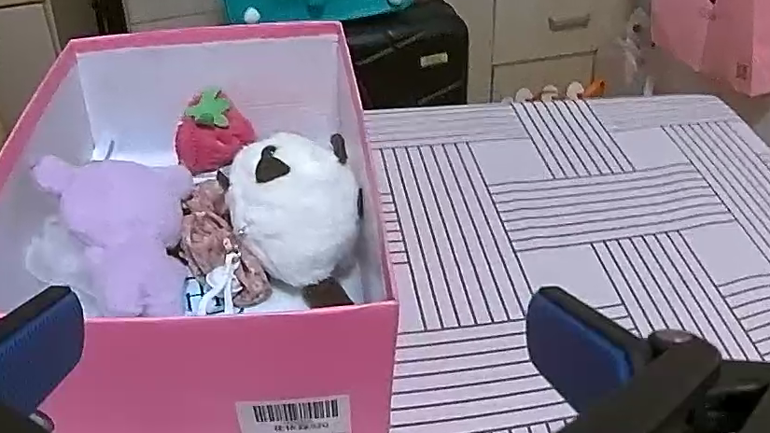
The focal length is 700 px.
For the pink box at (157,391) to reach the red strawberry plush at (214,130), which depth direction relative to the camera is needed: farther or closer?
farther
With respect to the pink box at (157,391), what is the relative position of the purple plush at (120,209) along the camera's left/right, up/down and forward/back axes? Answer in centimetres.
3.7 centimetres to the left / 6.6 centimetres up / 9.4 centimetres forward
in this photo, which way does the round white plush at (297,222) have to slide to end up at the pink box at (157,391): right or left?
left
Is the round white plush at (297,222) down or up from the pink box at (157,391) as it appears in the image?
up
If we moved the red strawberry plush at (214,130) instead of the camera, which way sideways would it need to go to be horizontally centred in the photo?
right
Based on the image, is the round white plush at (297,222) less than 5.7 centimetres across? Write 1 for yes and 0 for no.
0
